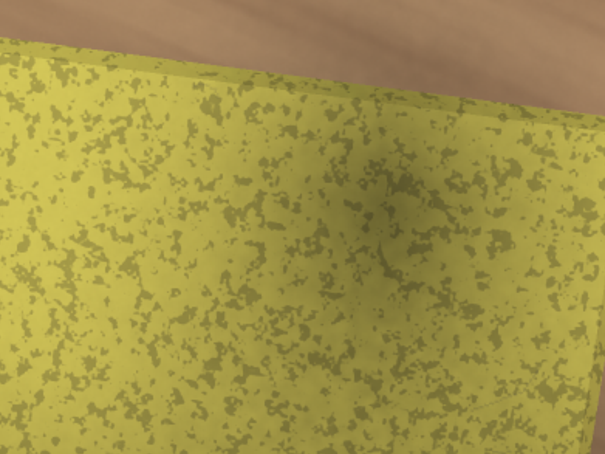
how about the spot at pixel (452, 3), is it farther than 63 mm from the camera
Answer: yep
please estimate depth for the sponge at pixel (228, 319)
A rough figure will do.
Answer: I'd estimate 9 cm.
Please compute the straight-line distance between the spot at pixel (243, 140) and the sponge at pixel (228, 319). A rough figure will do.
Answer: approx 2 cm
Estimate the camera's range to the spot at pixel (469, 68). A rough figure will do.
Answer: Roughly 13 cm from the viewpoint.
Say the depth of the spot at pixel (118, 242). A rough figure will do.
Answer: 9 cm or so.
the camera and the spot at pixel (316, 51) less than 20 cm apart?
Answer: yep
